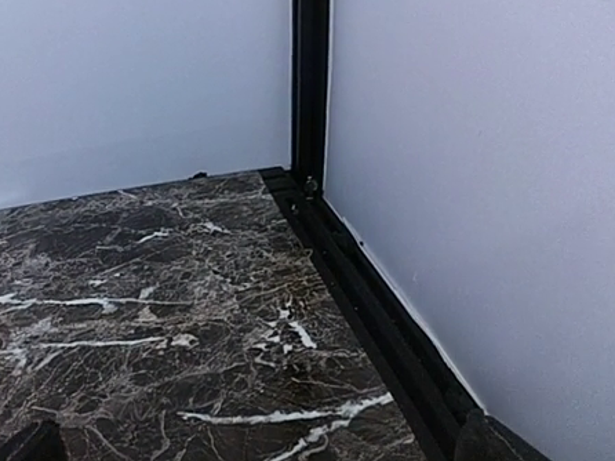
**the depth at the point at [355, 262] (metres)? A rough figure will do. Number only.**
0.43

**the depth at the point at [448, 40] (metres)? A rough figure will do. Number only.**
0.27

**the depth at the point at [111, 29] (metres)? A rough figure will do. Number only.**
0.39

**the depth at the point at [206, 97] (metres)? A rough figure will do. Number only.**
0.46

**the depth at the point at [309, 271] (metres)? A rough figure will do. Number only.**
0.35

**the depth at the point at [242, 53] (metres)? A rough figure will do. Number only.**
0.45

